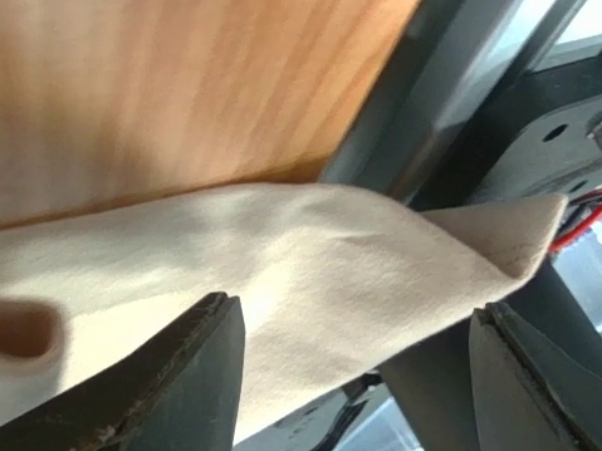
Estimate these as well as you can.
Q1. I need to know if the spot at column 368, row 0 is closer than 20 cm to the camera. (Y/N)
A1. Y

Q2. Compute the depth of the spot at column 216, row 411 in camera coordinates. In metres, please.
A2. 0.128 m

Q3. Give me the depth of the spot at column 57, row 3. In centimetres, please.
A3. 8.6 cm

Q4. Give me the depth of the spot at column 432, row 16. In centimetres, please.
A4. 14.6 cm

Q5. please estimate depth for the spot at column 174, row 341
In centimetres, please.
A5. 12.1 cm

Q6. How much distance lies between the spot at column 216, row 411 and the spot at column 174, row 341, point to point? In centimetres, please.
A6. 1.5 cm

